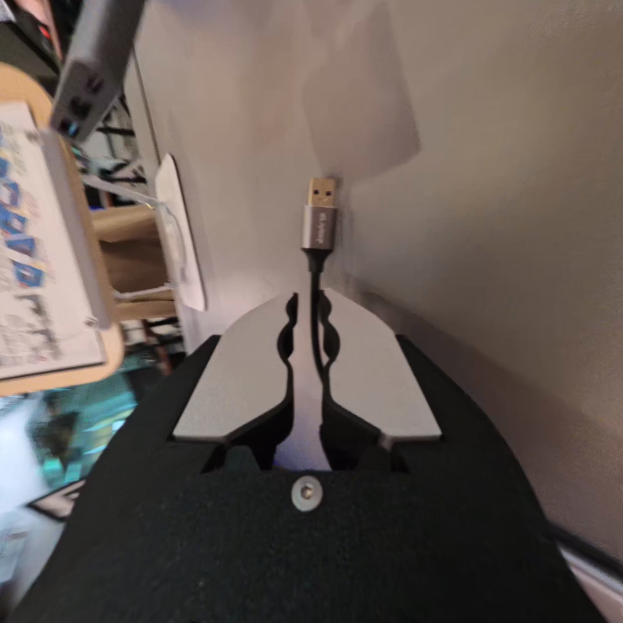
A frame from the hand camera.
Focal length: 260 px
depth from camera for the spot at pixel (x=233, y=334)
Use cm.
9.4
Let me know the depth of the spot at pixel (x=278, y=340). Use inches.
3.6
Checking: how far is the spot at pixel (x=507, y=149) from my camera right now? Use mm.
77
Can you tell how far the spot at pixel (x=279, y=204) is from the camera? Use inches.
7.1
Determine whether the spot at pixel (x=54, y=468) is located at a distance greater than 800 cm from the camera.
No.
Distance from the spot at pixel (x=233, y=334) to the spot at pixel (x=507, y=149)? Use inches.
4.1
